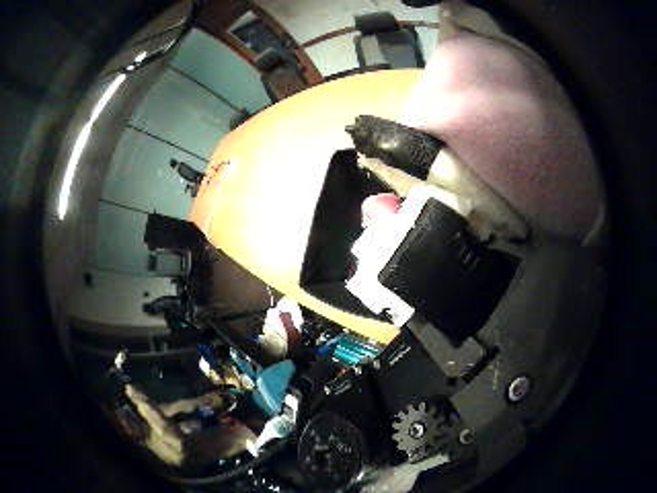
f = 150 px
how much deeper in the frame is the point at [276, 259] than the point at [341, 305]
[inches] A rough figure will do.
18
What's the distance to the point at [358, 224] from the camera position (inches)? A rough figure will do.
18
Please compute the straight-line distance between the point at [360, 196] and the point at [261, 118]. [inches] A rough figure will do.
56
